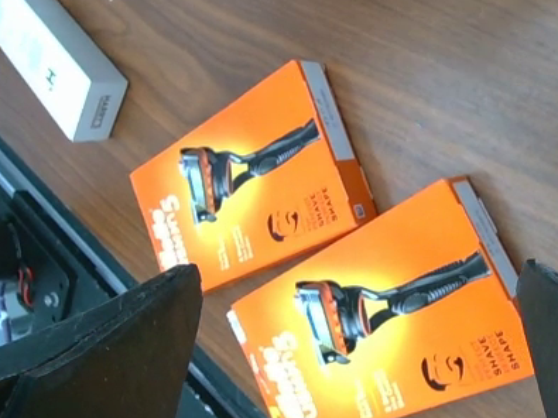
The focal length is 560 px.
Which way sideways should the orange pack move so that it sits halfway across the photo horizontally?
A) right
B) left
B
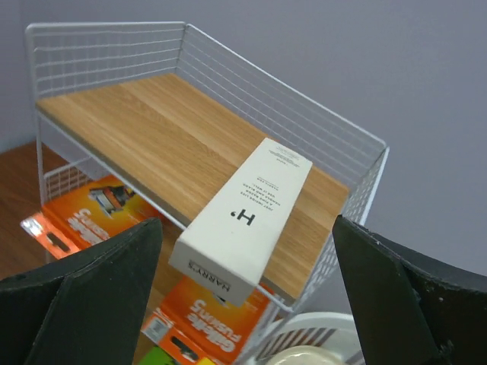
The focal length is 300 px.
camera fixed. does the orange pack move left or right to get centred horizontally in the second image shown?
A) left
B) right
B
